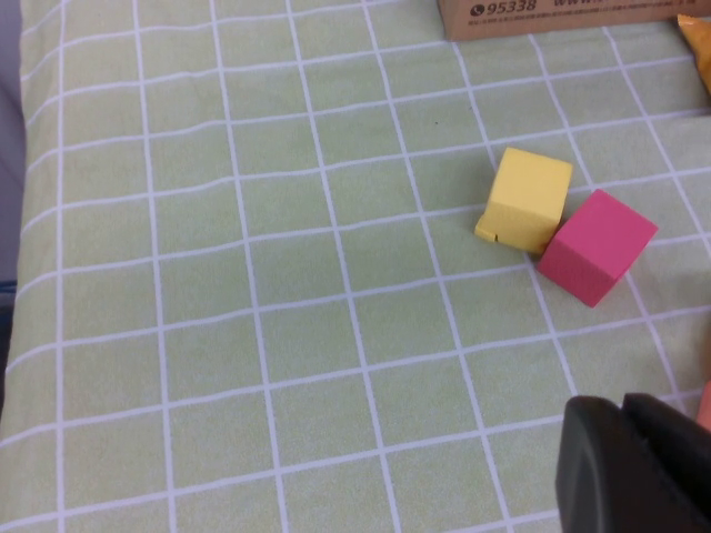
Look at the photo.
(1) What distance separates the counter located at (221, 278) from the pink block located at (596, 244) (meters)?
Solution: about 0.190 meters
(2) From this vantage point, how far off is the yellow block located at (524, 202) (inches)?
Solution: about 13.2 inches
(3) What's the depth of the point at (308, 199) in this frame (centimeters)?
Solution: about 37.9 centimeters
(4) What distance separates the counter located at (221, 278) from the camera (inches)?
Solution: about 14.0 inches
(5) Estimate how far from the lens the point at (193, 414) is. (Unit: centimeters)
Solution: about 32.4 centimeters
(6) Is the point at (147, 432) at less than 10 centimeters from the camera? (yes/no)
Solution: no
